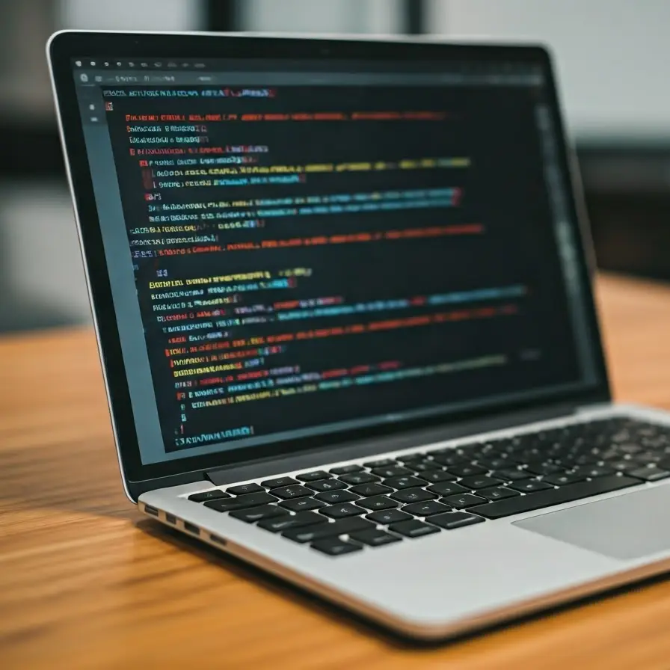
[request] How far back is the open laptop at x=389, y=333 relative to the black key at x=553, y=496, as seen by the camera?
1. 13cm 2. 38cm 3. 22cm 4. 66cm
[reply] 1. 13cm
[request] How far back is the laptop display bezel at x=270, y=50 relative to the spot at pixel x=198, y=544, as seen by the camera?
1. 6cm 2. 13cm
[reply] 2. 13cm
[request] Need depth of the laptop keyboard from the camera.
1. 46cm 2. 78cm 3. 133cm
[reply] 2. 78cm
[request] Estimate depth: the spot at pixel x=493, y=63.
1. 55cm 2. 168cm 3. 97cm
[reply] 3. 97cm
[request] How distant is the black key at x=553, y=496 from the laptop keyboard at x=467, y=484?
1. 12cm 2. 7cm 3. 4cm 4. 19cm
[reply] 3. 4cm
[request] Find the distance between the spot at pixel x=209, y=261 and the spot at pixel x=493, y=63.
1. 12cm 2. 23cm 3. 85cm 4. 44cm
[reply] 2. 23cm
